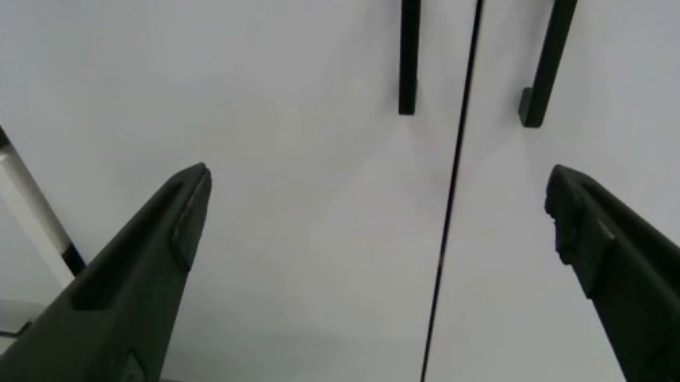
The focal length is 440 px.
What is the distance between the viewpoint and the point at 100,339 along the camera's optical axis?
0.235 ft

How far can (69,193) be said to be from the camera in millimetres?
441

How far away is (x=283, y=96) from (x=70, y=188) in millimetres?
253

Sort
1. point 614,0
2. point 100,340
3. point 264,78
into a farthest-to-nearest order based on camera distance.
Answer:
point 264,78
point 614,0
point 100,340

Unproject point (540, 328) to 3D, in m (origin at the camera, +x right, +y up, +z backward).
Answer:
(0.189, -0.130, -0.415)

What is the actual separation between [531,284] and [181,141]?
326mm

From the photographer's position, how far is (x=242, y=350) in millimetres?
546

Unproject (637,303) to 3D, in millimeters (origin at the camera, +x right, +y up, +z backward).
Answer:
(57, -22, -84)

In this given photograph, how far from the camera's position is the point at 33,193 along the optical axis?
17.72 inches

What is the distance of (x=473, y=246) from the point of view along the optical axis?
14.63 inches

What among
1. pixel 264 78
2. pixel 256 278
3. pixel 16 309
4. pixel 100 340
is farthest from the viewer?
pixel 16 309

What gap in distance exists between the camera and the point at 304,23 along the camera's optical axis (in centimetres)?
29.2

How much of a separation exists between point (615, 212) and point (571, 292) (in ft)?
1.064

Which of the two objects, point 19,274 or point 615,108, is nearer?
point 615,108

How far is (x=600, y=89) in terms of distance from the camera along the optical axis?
10.82 inches

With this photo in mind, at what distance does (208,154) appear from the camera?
374 millimetres

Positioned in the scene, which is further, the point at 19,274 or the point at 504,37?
the point at 19,274

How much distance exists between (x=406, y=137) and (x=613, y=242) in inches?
9.31

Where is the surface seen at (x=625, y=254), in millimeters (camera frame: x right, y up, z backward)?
(58, -13, -88)

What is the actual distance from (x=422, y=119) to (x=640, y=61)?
0.135 meters

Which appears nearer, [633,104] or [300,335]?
[633,104]

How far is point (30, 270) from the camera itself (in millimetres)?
540

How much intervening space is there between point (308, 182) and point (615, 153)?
8.90 inches
